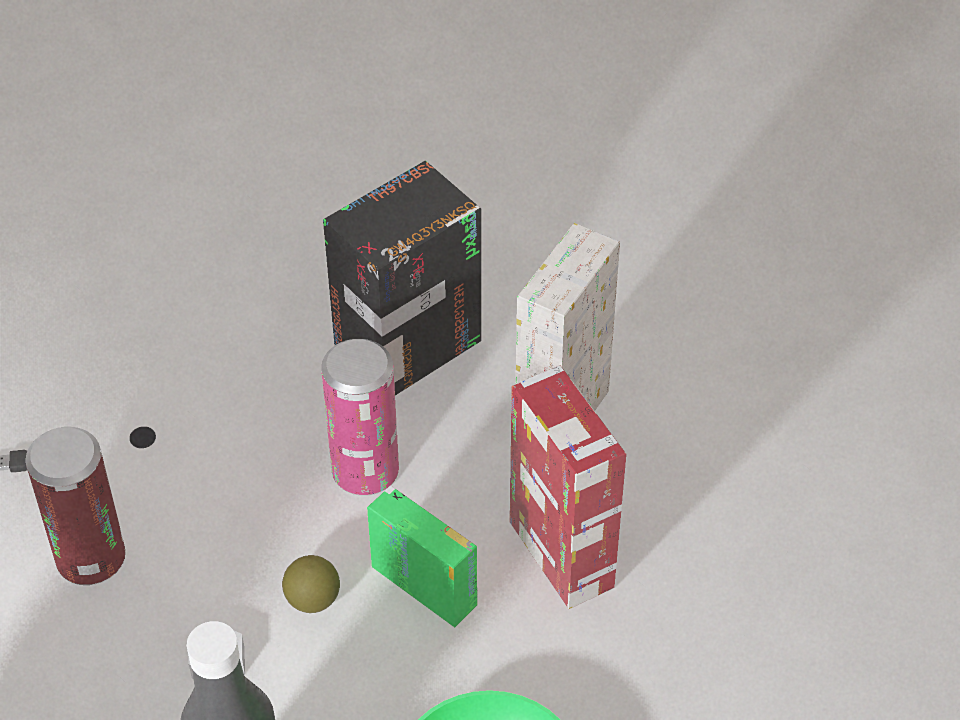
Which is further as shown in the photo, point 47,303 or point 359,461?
point 47,303

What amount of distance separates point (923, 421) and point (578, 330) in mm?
316

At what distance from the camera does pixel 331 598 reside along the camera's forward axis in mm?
1447

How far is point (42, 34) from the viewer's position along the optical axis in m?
1.89

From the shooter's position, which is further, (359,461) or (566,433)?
(359,461)

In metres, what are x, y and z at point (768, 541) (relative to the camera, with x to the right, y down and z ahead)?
(0.221, 0.139, 1.507)

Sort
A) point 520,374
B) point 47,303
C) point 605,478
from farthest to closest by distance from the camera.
point 47,303
point 520,374
point 605,478

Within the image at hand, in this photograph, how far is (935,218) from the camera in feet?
5.67

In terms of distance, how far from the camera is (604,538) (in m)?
1.42

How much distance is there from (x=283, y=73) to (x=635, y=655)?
701mm

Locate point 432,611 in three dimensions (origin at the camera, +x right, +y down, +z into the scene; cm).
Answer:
(-3.5, 18.7, 146.7)

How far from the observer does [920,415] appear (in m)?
1.59

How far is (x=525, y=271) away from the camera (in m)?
1.69

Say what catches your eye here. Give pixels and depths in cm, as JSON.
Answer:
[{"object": "can", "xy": [361, 416], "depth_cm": 145.5}, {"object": "box", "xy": [423, 556], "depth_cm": 141.9}]

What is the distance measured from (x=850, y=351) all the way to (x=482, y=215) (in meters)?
0.34

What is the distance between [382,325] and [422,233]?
81 millimetres

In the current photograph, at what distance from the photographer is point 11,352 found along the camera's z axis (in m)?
1.63

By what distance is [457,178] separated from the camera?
69.29 inches
